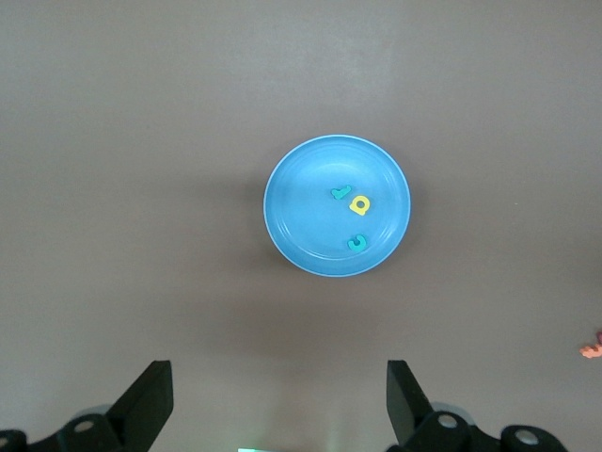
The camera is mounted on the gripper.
Vertically, in the gripper's view, how far is the blue plate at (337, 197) from the jaws' center line in meters? Use a full sentence.
Looking through the wrist camera, the vertical separation between the gripper's forward line and the blue plate is 0.077 metres up.
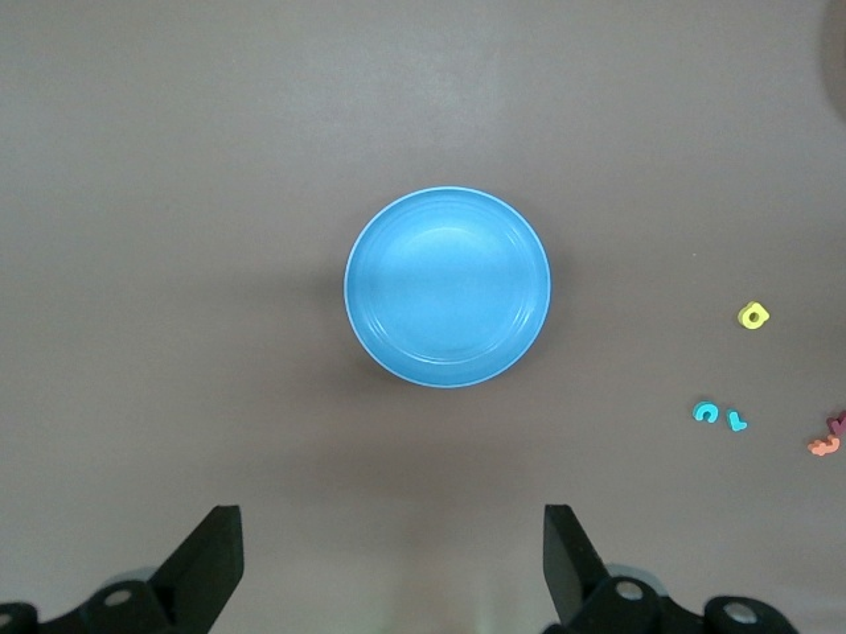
Vertically, in the gripper's view, how far is the blue plate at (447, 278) from the jaws' center line in meters? Use a full sentence.
Looking through the wrist camera, the vertical separation between the gripper's forward line and the blue plate is 0.076 metres up.
